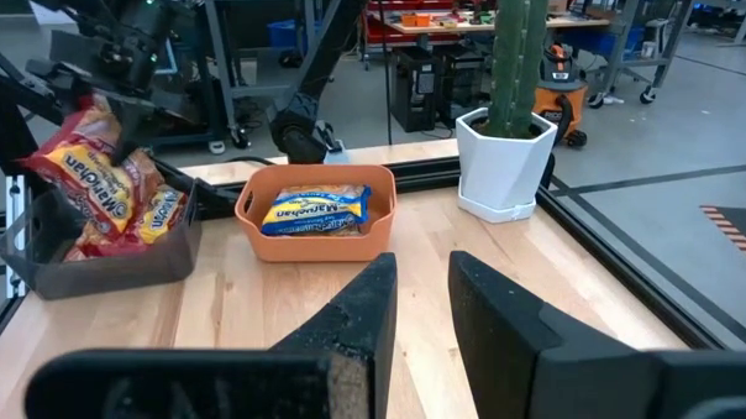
Q: If the gripper wants to line up with the blue-and-yellow packet, which way should it move laterally?
A: Left
Q: Moving left or right — which one takes the gripper toward the orange bin at pixel <360, 247>?
A: Left
Q: Moving forward 0.8 m, would the gripper's fingertips go farther than the blue-and-yellow packet? True or false?
A: True
